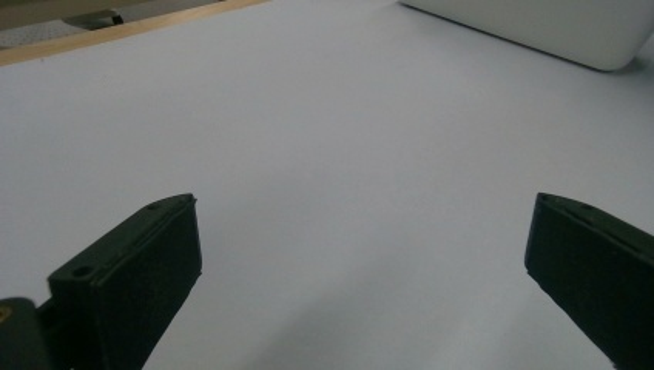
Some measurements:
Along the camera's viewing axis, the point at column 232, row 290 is 14.9 cm out.
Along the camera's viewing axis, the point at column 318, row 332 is 13.7 cm out.
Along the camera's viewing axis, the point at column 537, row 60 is 32.4 cm out.
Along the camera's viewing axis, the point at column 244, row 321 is 14.0 cm out.
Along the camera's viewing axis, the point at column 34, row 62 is 29.1 cm out.
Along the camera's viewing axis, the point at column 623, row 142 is 23.7 cm out.
